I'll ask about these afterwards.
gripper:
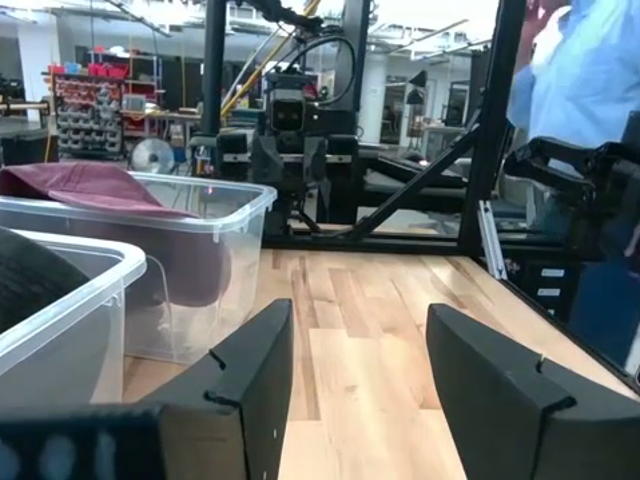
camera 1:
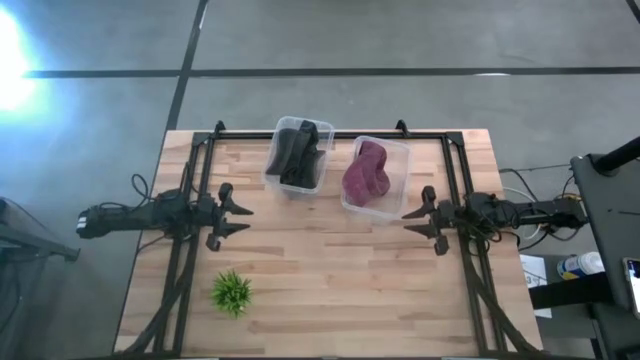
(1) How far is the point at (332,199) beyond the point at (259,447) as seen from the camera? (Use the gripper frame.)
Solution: 1095 mm
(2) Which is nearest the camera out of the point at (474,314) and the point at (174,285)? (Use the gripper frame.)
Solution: The point at (174,285)
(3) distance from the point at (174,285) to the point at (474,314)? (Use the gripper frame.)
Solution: 407 mm
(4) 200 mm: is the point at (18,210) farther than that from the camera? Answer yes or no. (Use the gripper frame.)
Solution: Yes
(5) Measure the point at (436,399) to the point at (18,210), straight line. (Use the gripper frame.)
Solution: 460 mm
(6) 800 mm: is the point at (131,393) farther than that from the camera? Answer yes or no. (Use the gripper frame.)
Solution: No
